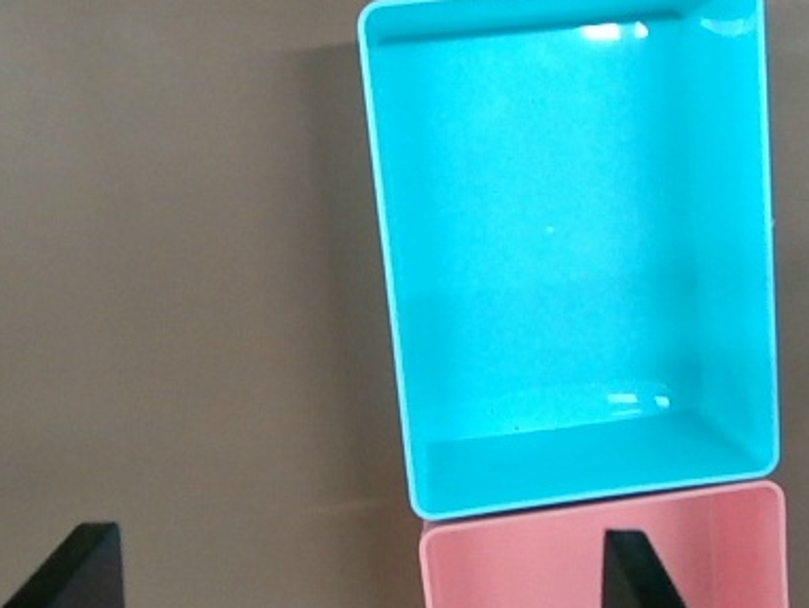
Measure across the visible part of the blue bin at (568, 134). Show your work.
Actual span: about 25.6 cm
Opposite edges: (386, 262), (770, 224)
Apparent span = sqrt((770 - 386)^2 + (262 - 224)^2) = 386 px
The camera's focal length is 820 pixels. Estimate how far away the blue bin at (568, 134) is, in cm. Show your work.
Depth = focal length * actual span / apparent span = 820 * 25.6 / 386 = 54.4 cm
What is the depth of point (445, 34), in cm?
56.0
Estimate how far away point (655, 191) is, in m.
0.596
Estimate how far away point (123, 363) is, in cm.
58.7
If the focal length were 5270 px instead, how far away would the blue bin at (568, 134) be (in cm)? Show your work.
Depth = focal length * actual span / apparent span = 5270 * 25.6 / 386 = 349.5 cm
